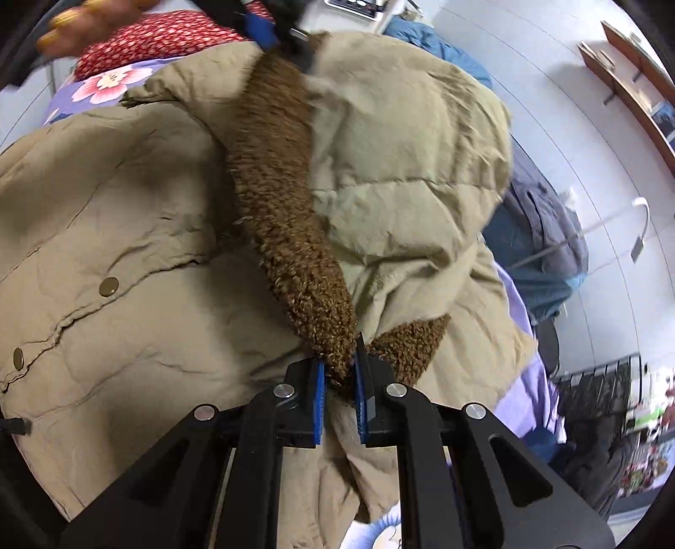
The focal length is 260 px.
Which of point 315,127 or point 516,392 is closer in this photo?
point 315,127

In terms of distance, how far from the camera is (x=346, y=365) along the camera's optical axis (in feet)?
0.32

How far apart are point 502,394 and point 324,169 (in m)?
0.23

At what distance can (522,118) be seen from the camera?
3.356 ft

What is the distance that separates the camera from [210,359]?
127 mm

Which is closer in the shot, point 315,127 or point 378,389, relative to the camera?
point 378,389

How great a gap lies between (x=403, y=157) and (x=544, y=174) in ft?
4.88

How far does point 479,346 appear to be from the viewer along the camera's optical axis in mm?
192

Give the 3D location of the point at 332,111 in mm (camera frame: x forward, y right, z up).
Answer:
(115, -2, 83)

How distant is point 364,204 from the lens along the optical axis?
0.406 feet

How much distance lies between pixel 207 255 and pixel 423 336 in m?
0.15

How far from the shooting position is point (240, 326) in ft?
0.46

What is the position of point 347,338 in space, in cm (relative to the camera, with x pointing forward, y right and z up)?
(10.3, 0.4, -2.6)

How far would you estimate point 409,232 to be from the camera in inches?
4.97

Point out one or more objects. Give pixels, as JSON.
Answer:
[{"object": "snap buttons", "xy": [110, 287]}]

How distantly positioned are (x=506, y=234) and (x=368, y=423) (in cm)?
83.0

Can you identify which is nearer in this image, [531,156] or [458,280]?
[458,280]

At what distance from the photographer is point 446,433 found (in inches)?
2.39
